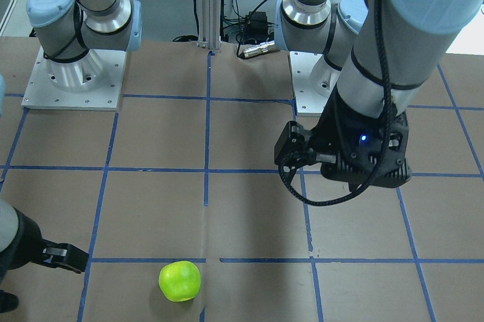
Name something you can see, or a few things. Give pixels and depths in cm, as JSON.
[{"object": "silver cylindrical connector", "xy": [263, 48], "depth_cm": 117.3}, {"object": "black power adapter", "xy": [257, 28], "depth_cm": 221.5}, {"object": "aluminium frame post", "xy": [209, 11], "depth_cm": 109.2}]
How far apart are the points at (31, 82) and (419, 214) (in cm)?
108.7
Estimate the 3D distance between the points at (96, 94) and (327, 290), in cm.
79.4
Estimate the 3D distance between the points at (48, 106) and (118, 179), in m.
0.313
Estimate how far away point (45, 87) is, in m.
1.073
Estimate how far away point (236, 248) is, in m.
0.872
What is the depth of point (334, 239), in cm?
89.5
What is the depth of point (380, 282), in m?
0.846
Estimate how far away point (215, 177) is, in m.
0.961
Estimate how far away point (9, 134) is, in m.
0.998
